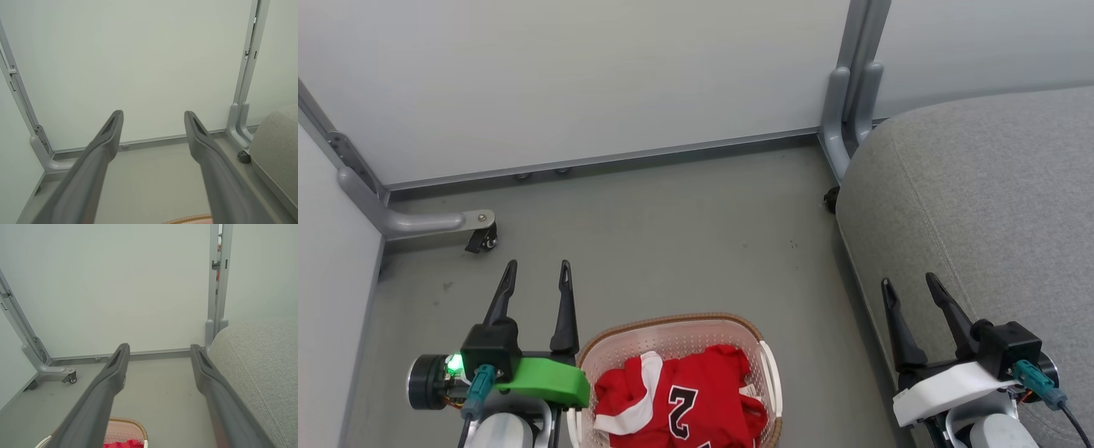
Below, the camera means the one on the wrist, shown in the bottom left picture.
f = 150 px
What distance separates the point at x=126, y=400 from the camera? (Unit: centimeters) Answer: Approximately 66.4 centimeters.
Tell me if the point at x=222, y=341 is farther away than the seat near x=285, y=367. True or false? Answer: True.
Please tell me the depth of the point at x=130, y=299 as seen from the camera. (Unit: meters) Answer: Approximately 0.698 meters.
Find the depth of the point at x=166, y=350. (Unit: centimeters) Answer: Approximately 81.6 centimeters.
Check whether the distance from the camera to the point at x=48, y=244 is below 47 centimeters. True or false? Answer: False.
